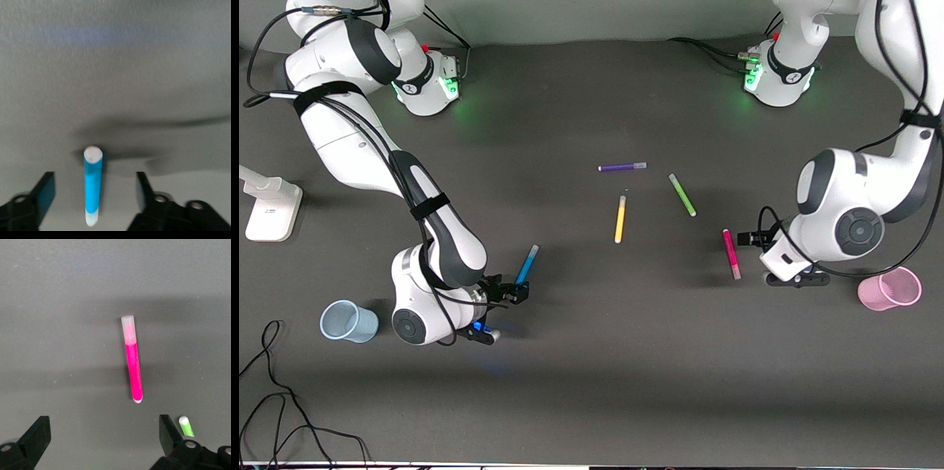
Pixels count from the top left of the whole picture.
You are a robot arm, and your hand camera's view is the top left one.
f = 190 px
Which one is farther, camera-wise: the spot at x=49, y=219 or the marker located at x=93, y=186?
Seen from the camera, of the spot at x=49, y=219 and the marker located at x=93, y=186 the further one is the spot at x=49, y=219.
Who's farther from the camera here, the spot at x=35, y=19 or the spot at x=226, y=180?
Ranking the spot at x=35, y=19 and the spot at x=226, y=180 by depth, the farther comes out as the spot at x=226, y=180.
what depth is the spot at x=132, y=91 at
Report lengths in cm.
The spot at x=132, y=91 lies at roughly 11.6 cm from the camera.
